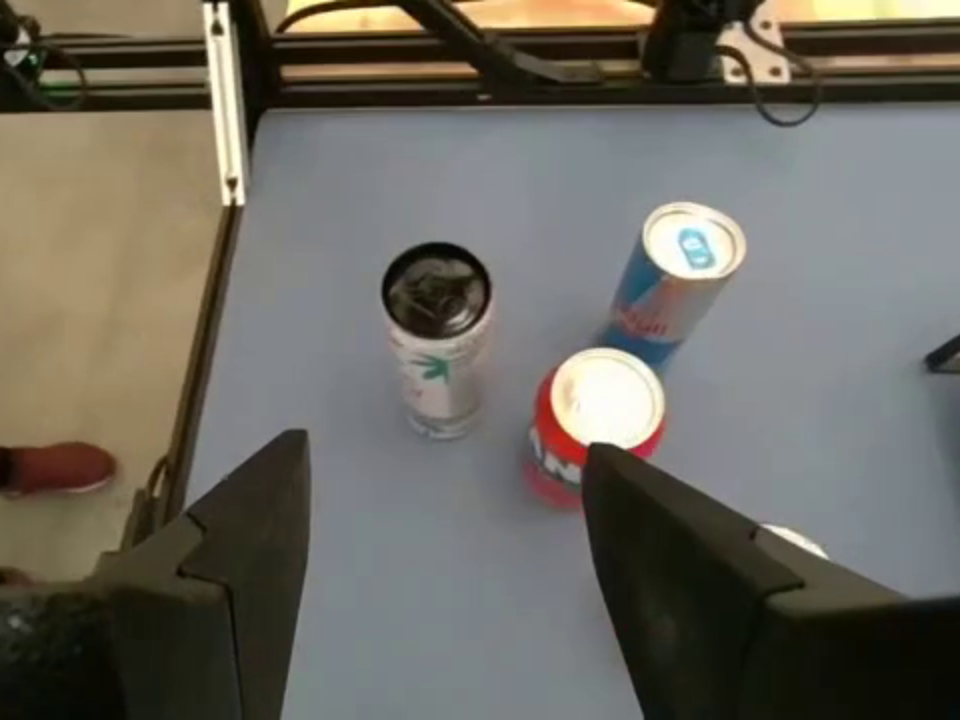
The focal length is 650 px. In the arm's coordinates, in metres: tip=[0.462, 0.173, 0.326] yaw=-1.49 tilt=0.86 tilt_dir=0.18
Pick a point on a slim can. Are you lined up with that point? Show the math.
Slim can: pixel (439, 293)
Where the gripper would land if it went straight down: (475, 645)
Error right in the image ≈ -0.008 m
Error up in the image ≈ 0.146 m
Image right, in the arm's axes = (cos(yaw), sin(yaw)) = (cos(-1.49), sin(-1.49)) = (0.081, -0.997)
Image up, in the arm's axes = (-sin(yaw), cos(yaw)) = (0.997, 0.081)
Move = error right · image right + error up · image up = -0.008 · (0.081, -0.997) + 0.146 · (0.997, 0.081) = (0.145, 0.020) m
New position = tip + move = (0.462, 0.173) + (0.145, 0.020) = (0.607, 0.193) m
Distance to move = √(0.145² + 0.020²) = 0.146 m
Lined up (within 0.02 m)? 0.146 ≥ 0.02, so no
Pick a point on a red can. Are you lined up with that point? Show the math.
Red can: pixel (599, 399)
Where the gripper would land if it went straight down: (475, 645)
Error right in the image ≈ 0.067 m
Error up in the image ≈ 0.101 m
Image right, in the arm's axes = (cos(yaw), sin(yaw)) = (cos(-1.49), sin(-1.49)) = (0.081, -0.997)
Image up, in the arm's axes = (-sin(yaw), cos(yaw)) = (0.997, 0.081)
Move = error right · image right + error up · image up = 0.067 · (0.081, -0.997) + 0.101 · (0.997, 0.081) = (0.106, -0.059) m
New position = tip + move = (0.462, 0.173) + (0.106, -0.059) = (0.568, 0.114) m
Distance to move = √(0.106² + (-0.059)²) = 0.121 m
Lined up (within 0.02 m)? 0.121 ≥ 0.02, so no
